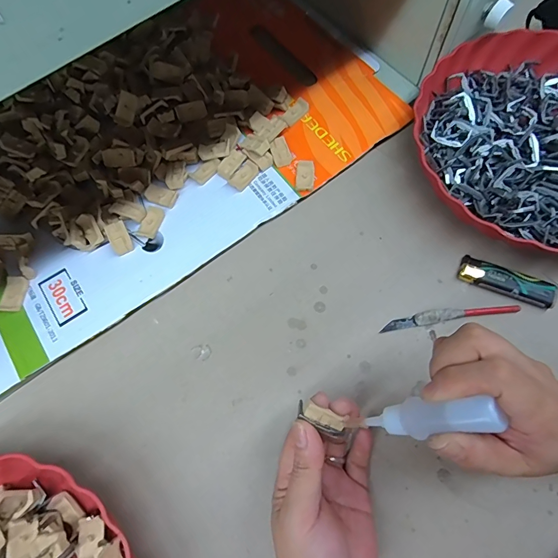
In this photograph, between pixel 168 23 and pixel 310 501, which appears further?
pixel 168 23

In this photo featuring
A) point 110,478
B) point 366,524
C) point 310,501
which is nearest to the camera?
point 310,501

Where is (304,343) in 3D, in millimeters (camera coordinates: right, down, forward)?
(22, 56, 333)

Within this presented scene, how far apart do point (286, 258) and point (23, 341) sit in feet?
0.784

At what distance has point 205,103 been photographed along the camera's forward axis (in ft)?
1.305

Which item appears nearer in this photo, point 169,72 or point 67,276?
point 67,276

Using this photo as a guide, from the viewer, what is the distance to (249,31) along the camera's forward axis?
1.444 feet

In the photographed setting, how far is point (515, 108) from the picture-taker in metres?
0.385

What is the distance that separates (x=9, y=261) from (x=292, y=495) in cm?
32.2

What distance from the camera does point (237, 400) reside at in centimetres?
31.8

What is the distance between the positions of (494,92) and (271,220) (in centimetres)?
27.2

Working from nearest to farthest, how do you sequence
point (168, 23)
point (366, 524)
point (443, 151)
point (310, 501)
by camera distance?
1. point (310, 501)
2. point (366, 524)
3. point (443, 151)
4. point (168, 23)

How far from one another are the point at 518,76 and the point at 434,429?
15.46 inches

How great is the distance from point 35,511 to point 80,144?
32.5 cm

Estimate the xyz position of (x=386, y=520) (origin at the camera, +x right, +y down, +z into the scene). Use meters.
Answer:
(0.080, 0.180, 0.283)

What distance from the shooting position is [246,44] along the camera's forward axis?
432 mm

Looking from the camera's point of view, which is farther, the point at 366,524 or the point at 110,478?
the point at 110,478

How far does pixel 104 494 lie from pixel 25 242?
0.757ft

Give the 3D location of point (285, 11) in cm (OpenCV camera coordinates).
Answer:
(0.7, -31.8, 45.1)

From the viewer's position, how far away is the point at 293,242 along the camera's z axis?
14.40 inches

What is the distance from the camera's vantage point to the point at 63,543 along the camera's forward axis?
0.259 m

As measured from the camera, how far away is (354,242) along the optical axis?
0.367m

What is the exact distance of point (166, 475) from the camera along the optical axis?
0.302m
